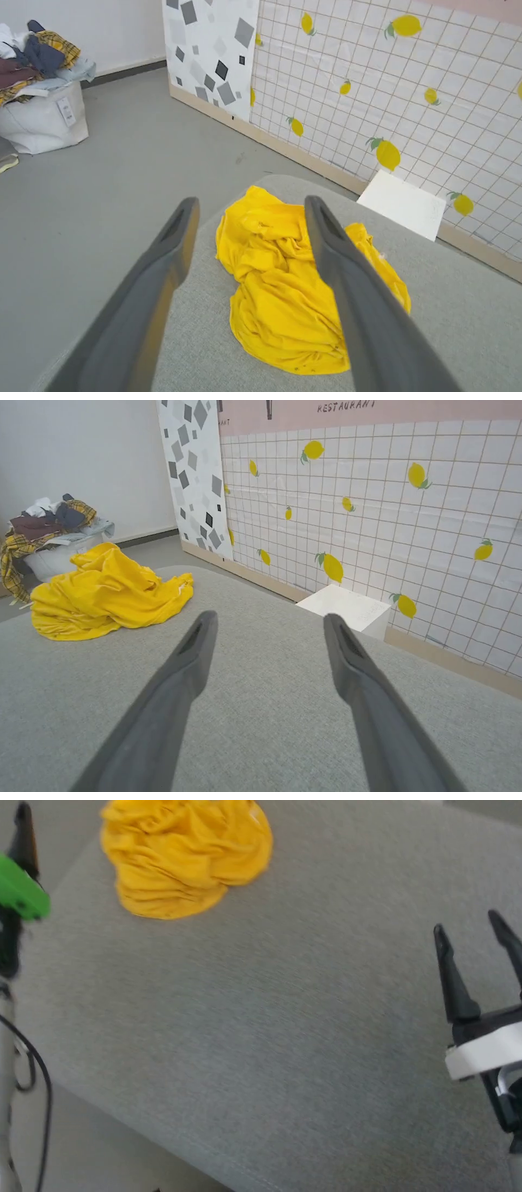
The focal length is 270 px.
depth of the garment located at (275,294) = 258 millimetres
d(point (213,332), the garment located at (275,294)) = 89 millimetres
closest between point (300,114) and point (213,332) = point (213,332)
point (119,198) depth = 878 millimetres
